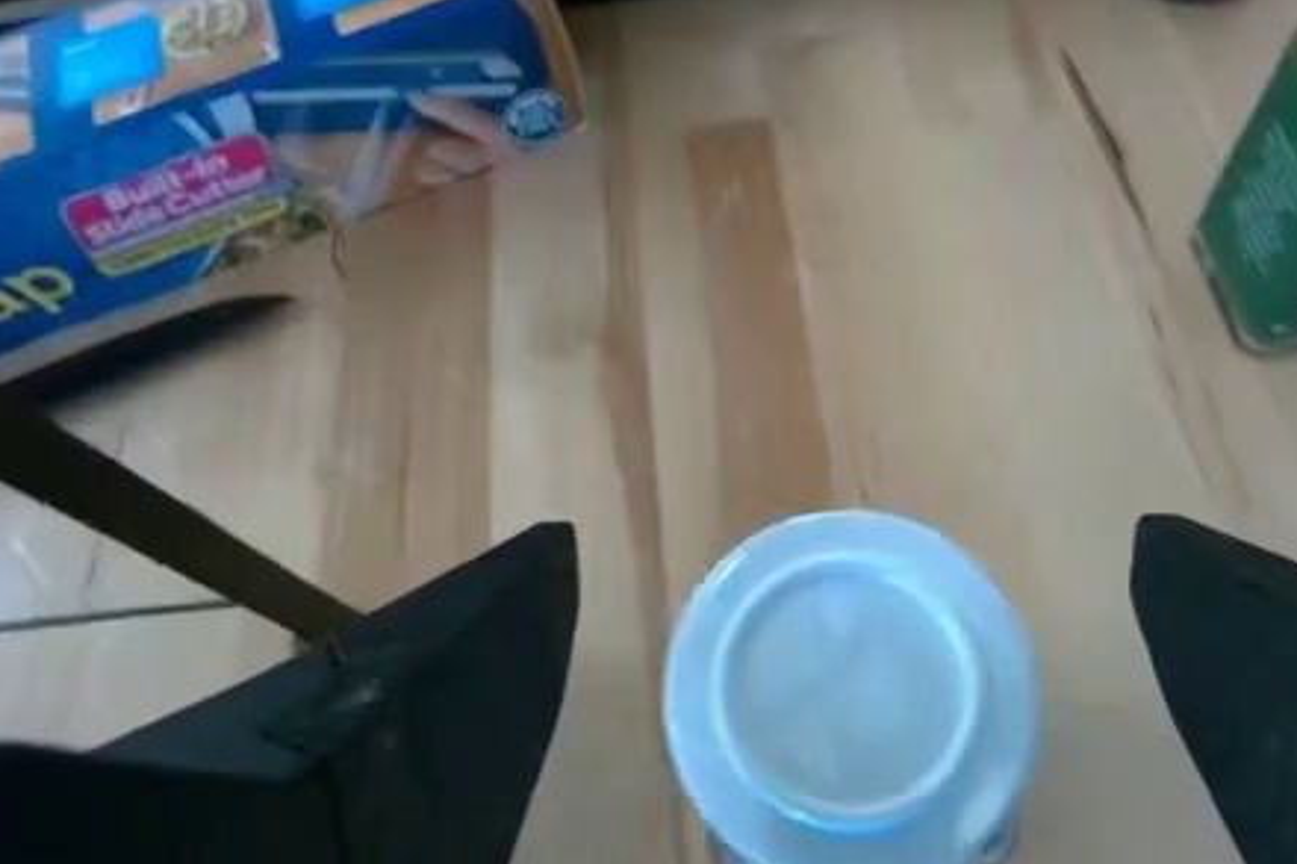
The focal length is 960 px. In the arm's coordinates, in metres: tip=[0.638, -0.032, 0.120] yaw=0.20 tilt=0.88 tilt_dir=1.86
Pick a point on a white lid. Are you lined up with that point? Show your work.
White lid: pixel (847, 694)
Where the gripper would land if it went straight down: (850, 590)
Offset right in the picture ≈ -0.001 m
Offset up in the picture ≈ -0.012 m
Picture right, in the arm's axes = (cos(yaw), sin(yaw)) = (cos(0.20), sin(0.20)) = (0.980, 0.199)
Picture up, in the arm's axes = (-sin(yaw), cos(yaw)) = (-0.199, 0.980)
Move = offset right × picture right + offset up × picture up = -0.001 × (0.980, 0.199) + (-0.012) × (-0.199, 0.980) = (0.001, -0.012) m
Target = tip + move = (0.638, -0.032) + (0.001, -0.012) = (0.639, -0.044) m
Distance to move = √(0.001² + (-0.012)²) = 0.012 m
Lined up (within 0.02 m)? 0.012 < 0.02, so yes
